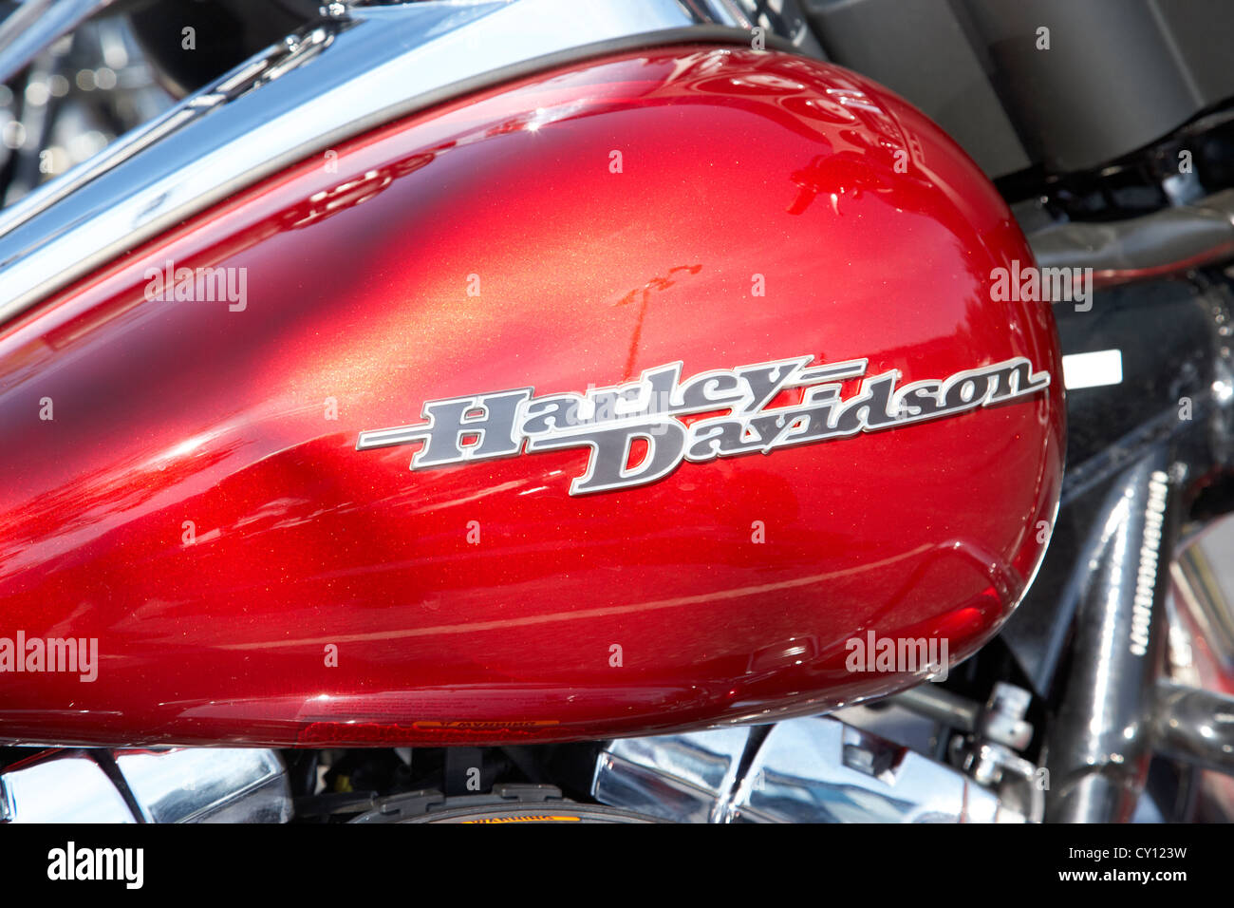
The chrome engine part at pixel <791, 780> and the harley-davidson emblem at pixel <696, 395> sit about 16.3 cm from each other.
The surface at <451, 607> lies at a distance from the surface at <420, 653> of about 1.8 cm.
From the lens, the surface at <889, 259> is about 48.5 cm away.
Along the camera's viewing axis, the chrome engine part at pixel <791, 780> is 55.7 cm out.
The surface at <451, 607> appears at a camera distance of 46.4 cm.
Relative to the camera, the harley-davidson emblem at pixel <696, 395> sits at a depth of 46.5 cm.
